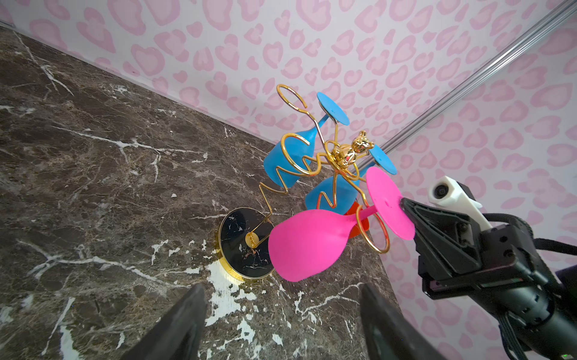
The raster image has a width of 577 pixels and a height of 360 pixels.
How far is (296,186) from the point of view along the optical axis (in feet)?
2.272

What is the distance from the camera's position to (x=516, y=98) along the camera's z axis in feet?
2.063

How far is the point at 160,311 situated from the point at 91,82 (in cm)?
48.1

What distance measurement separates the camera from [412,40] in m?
0.597

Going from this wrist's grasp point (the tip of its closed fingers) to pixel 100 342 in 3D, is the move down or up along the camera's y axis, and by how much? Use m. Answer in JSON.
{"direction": "down", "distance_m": 0.148}

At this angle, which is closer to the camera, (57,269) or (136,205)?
(57,269)

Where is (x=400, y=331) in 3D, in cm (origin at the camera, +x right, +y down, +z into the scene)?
(3.8, 4.6, 6.5)

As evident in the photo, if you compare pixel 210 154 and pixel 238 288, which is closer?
pixel 238 288

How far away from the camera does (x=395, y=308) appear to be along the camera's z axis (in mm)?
662

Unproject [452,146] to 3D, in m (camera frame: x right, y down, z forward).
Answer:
(0.623, -0.112, 0.732)

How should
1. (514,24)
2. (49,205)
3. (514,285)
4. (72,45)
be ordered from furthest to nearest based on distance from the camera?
(514,24), (72,45), (49,205), (514,285)

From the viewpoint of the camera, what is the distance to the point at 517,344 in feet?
0.674

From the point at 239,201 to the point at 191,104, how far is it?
32.7cm

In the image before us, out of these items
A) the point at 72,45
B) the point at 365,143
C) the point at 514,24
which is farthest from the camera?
the point at 514,24

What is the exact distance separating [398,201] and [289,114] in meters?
0.555

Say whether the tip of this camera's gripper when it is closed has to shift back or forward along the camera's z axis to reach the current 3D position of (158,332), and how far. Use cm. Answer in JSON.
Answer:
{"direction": "back", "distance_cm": 2.8}

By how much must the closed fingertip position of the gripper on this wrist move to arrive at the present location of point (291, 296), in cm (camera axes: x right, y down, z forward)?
(2.6, 19.9, 36.6)

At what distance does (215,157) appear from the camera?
1.801ft

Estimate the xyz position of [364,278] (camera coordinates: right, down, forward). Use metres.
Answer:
(0.268, 0.296, 0.648)

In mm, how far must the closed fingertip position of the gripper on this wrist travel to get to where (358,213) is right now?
156

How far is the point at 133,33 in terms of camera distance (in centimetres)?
47.5

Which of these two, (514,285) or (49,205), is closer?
(514,285)

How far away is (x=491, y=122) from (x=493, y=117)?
1.8cm

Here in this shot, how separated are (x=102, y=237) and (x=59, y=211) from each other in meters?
0.068

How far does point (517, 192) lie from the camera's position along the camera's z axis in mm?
585

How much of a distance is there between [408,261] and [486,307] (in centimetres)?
63.8

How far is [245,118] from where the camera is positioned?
0.697m
